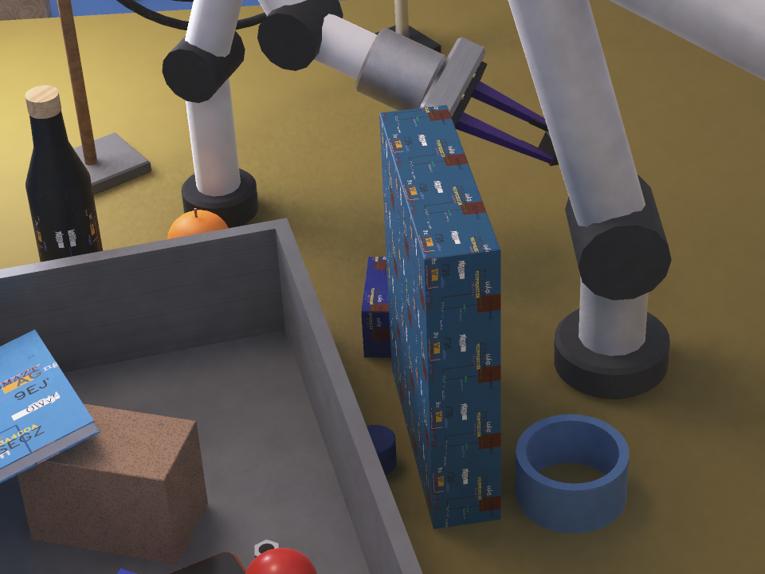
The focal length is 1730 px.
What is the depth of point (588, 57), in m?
1.357
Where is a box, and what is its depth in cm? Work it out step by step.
Position in the image: (121, 488)
Opposite edges: (34, 466), (206, 496)
Size in the image = sqrt((206 - 34)**2 + (496 - 466)**2) = 175 px
Real size ~ 14.7 cm
Depth = focal length * real size / size in the image = 1730 * 14.7 / 175 = 145.3 cm
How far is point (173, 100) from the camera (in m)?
1.987
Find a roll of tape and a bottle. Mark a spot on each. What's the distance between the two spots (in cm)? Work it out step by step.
Roll of tape: pixel (570, 498), depth ~ 138.6 cm
Bottle: pixel (58, 184), depth ~ 158.1 cm
Gap across the image ~ 51.8 cm
Depth gap = 158.1 - 138.6 = 19.5 cm
Distance = sqrt(gap across the image**2 + depth gap**2) = sqrt(51.8**2 + 19.5**2) = 55.3 cm
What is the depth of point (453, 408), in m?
1.344
